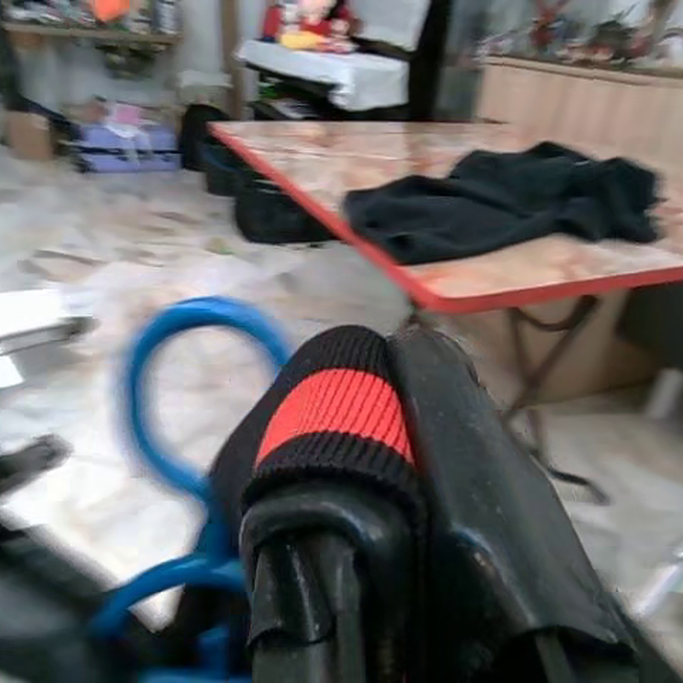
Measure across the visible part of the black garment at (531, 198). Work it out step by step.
True size: about 37.7 cm
Edges: (347, 215), (654, 187)
Apparent size = sqrt((654 - 347)^2 + (215 - 187)^2) = 308 px
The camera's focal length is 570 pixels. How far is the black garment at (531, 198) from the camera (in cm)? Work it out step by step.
Depth = focal length * true size / apparent size = 570 * 37.7 / 308 = 69.8 cm
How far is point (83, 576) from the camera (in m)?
0.213
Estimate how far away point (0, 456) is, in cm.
20.8
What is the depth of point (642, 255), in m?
0.676
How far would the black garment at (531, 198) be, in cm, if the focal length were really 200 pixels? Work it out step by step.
Depth = focal length * true size / apparent size = 200 * 37.7 / 308 = 24.5 cm
